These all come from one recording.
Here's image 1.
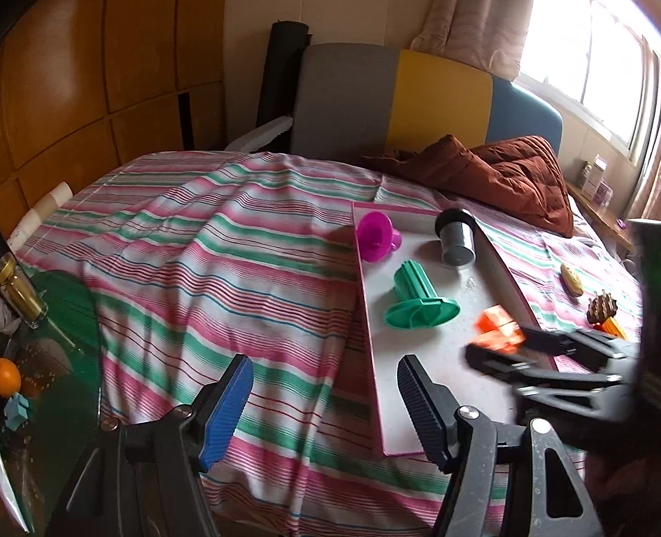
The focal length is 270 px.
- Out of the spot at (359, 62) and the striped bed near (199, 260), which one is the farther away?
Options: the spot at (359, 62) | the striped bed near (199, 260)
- the spot at (359, 62)
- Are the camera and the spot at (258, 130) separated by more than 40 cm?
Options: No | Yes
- Yes
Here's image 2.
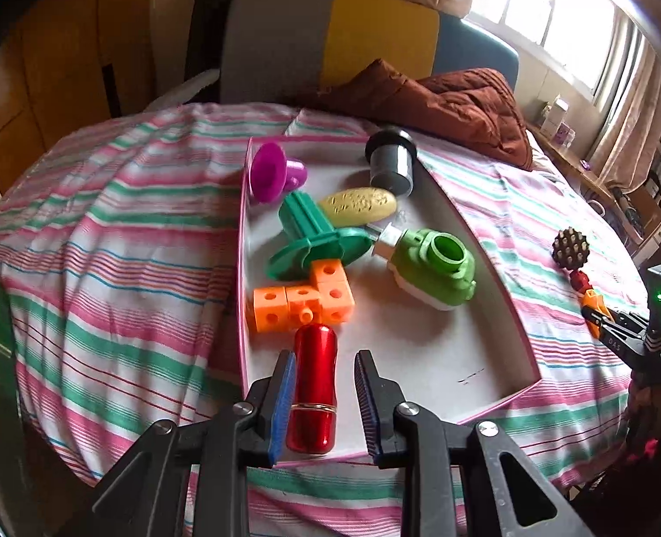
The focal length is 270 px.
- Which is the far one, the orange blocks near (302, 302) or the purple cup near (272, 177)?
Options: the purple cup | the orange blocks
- the purple cup
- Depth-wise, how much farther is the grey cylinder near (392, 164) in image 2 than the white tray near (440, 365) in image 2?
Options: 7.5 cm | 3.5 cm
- 7.5 cm
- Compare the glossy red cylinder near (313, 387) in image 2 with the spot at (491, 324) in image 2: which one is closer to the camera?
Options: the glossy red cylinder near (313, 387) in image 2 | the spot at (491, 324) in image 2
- the glossy red cylinder near (313, 387) in image 2
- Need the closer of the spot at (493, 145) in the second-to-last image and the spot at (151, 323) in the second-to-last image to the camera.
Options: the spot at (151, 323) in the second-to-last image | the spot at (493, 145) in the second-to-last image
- the spot at (151, 323) in the second-to-last image
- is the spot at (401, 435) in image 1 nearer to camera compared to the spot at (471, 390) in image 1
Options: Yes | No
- Yes
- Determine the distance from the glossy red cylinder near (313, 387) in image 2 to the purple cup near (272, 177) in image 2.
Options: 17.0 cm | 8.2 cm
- 17.0 cm
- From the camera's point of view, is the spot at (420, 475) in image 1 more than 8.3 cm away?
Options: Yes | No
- Yes
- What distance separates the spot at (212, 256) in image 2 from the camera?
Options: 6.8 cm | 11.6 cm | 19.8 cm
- 19.8 cm
